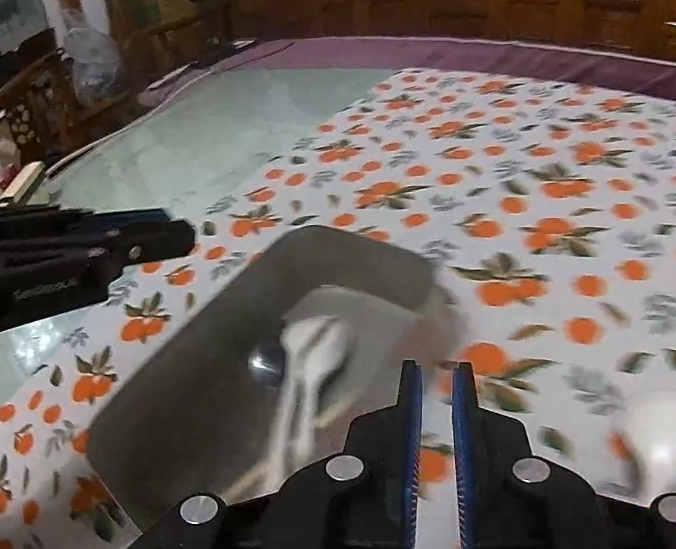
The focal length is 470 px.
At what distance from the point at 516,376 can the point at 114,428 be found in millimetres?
235

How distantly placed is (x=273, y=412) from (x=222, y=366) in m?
0.051

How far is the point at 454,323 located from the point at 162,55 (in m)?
1.824

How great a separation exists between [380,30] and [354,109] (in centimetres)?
98.5

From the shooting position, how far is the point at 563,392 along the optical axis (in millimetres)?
231

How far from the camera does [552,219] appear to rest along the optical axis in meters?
0.339

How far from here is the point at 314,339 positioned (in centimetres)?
27.8

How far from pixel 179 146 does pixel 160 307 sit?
38.8 centimetres

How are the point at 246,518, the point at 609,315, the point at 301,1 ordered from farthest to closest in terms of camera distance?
1. the point at 301,1
2. the point at 609,315
3. the point at 246,518

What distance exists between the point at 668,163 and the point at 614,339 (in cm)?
23.9

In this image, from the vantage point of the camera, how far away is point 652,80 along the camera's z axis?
0.754 m

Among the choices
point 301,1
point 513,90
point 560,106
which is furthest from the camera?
point 301,1

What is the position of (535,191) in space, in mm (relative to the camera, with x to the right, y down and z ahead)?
(168, -72, 372)

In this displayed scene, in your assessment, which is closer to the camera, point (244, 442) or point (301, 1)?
point (244, 442)

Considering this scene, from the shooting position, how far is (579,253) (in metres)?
0.304

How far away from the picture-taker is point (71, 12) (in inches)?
65.99

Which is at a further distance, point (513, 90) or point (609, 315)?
point (513, 90)

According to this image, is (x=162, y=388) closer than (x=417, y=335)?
No

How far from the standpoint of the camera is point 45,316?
0.141 meters

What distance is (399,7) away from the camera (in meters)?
1.308

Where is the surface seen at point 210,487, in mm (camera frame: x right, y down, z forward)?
(-78, 121, 244)

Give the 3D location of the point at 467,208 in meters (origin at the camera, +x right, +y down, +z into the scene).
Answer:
(0.106, -0.055, 0.373)

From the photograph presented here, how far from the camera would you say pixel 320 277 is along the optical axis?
338mm
